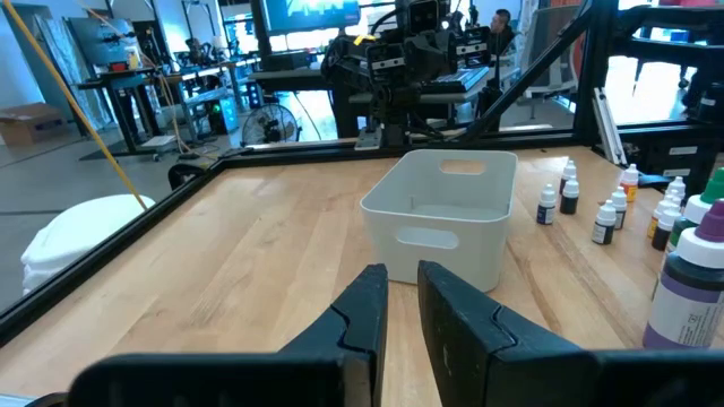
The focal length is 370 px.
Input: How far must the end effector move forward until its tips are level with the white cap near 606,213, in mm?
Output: About 268 mm
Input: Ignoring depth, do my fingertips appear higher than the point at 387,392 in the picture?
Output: Yes
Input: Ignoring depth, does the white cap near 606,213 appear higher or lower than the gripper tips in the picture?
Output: Higher
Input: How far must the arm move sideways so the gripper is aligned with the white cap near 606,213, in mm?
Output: Right: 247 mm
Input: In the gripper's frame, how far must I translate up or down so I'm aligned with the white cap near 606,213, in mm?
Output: Down: 82 mm
